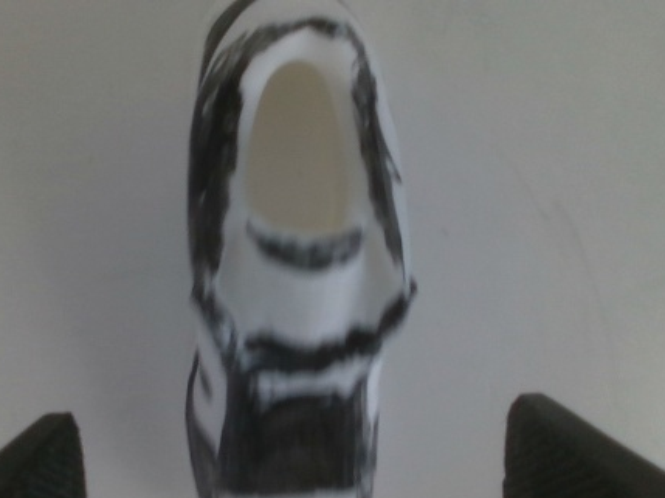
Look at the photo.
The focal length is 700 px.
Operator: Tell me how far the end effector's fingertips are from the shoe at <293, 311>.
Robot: Approx. 0.048m
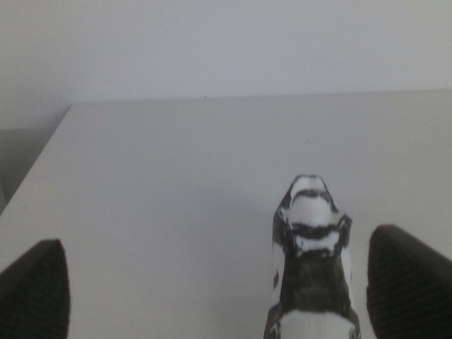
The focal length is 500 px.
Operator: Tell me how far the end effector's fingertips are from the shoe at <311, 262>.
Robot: Approx. 0.183m
